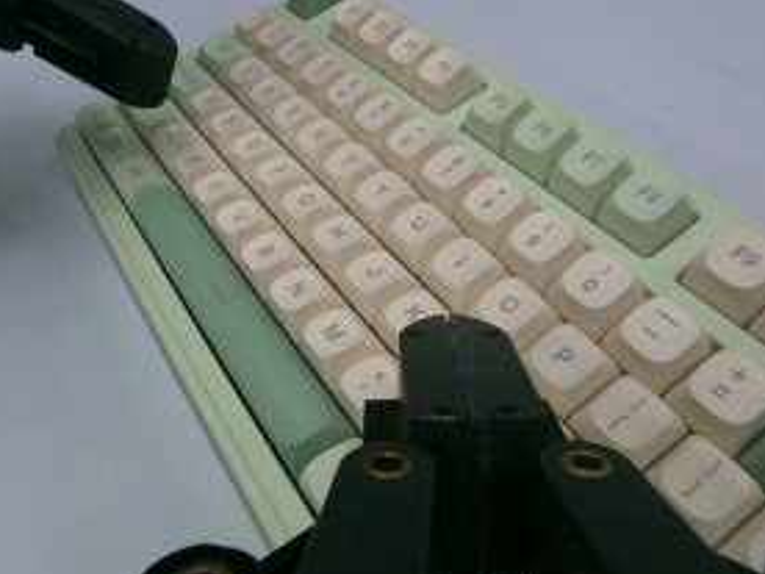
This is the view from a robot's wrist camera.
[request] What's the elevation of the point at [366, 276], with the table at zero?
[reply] approximately 3.0cm
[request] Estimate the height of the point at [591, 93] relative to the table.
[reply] approximately 0.0cm
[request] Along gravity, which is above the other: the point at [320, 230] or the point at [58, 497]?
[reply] the point at [320, 230]
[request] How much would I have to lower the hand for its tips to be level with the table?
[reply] approximately 5.5cm
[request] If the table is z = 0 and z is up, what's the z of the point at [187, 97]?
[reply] approximately 2.9cm
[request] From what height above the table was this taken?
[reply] approximately 15.0cm
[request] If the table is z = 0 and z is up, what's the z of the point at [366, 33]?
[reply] approximately 3.7cm
